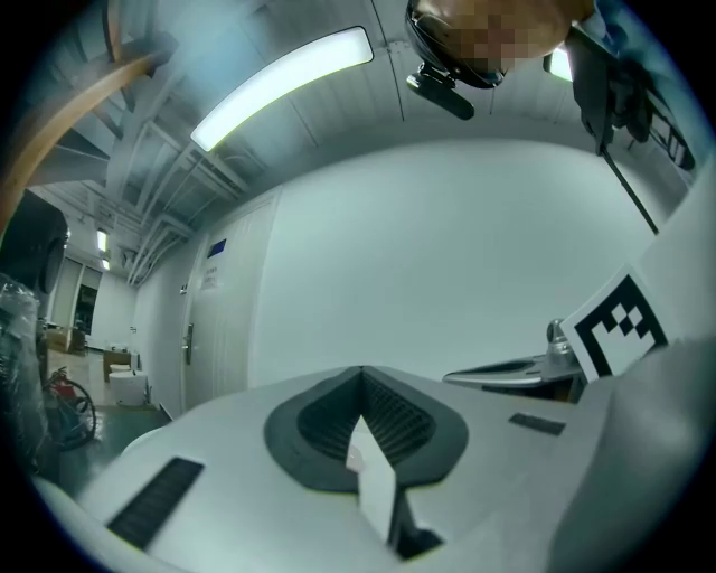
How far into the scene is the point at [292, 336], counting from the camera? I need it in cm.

Close to 42.8 cm.

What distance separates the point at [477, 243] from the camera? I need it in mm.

Looks like 331 mm.

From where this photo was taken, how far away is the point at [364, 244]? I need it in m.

The point at [364, 244] sits about 0.418 m away.

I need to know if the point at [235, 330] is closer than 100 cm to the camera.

yep

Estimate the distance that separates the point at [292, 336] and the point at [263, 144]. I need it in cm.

That's roughly 82.8 cm.

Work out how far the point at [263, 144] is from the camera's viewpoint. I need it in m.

The depth is 0.572 m.

